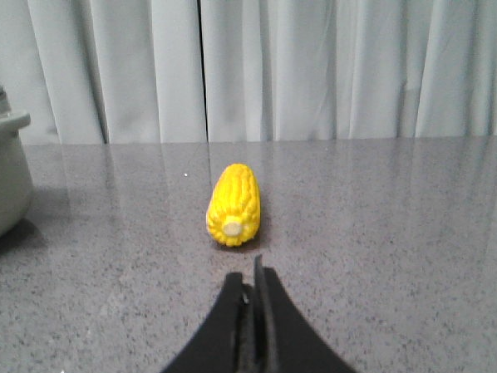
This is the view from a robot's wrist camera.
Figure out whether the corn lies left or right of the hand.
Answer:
Easy: left.
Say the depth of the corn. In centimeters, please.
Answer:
Maybe 36.2 cm.
